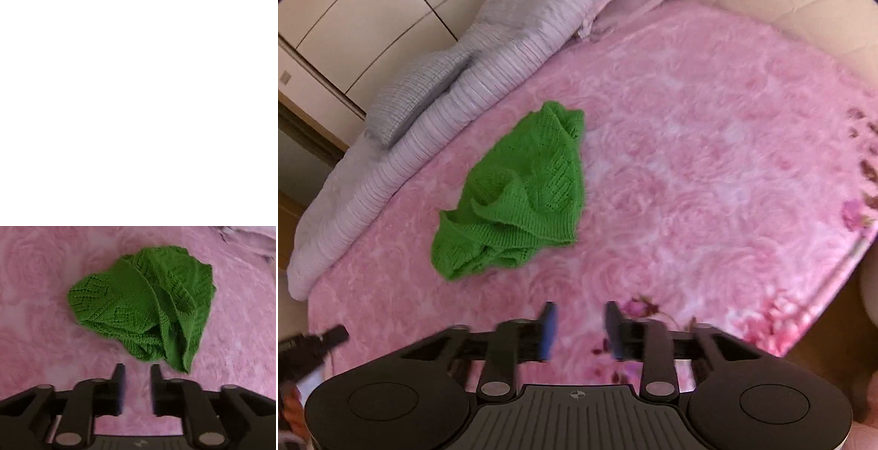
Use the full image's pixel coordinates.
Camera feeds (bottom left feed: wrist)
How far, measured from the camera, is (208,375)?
0.551 m

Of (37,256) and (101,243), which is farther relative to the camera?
(101,243)

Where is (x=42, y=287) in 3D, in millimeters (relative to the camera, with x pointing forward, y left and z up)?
(387, 163, 84)

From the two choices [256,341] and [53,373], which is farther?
[256,341]

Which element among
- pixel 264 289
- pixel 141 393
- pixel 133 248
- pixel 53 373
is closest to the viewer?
pixel 53 373

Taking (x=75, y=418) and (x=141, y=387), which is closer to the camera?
(x=75, y=418)

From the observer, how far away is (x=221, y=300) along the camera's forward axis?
69.6 cm

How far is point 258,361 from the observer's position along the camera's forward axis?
715 millimetres

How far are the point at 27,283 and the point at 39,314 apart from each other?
5.9cm

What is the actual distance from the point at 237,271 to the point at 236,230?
18.8cm

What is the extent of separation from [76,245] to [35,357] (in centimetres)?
24.2

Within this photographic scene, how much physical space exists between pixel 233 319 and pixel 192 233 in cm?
30.9

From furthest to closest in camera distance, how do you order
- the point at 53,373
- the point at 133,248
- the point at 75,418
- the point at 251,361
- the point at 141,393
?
the point at 251,361 > the point at 133,248 > the point at 141,393 > the point at 53,373 > the point at 75,418

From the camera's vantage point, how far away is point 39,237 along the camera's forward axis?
40.5cm

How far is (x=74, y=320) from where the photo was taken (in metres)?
0.405

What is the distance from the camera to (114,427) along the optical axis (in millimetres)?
377

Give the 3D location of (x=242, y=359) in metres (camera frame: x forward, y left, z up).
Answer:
(0.661, -0.300, -0.068)

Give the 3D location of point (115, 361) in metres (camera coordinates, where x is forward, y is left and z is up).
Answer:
(0.423, 0.040, -0.041)

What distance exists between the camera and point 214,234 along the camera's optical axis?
0.825m

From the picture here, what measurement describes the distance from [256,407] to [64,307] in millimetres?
370

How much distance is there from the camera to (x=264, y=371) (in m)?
0.716

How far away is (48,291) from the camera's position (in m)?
0.391

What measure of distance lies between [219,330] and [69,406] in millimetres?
608
